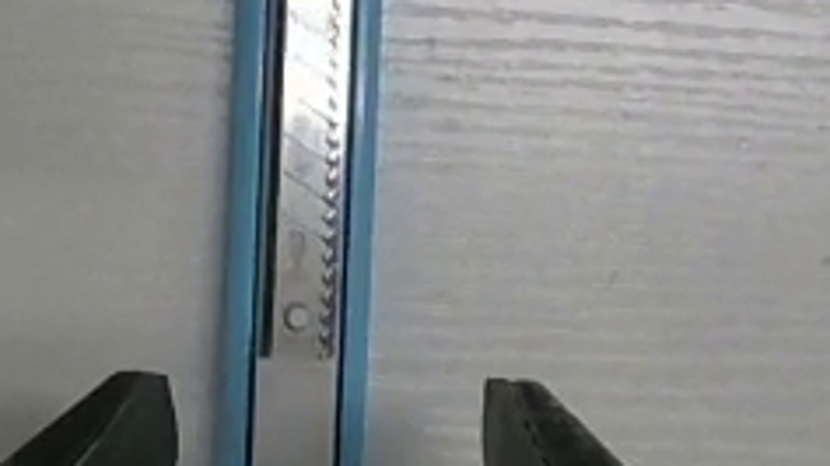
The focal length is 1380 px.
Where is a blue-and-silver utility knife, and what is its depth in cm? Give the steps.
Pixel: (302, 180)
Edge pixels: (229, 279), (365, 284)
Size in the image = √((365 − 229)² + (284 − 279)²) = 136 px
True size ≈ 1.8 cm
Distance = focal length × true size ÷ size in the image = 1380 × 1.8 ÷ 136 = 18.3 cm
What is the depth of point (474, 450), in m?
0.183
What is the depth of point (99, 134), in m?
0.176
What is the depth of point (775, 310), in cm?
18.8
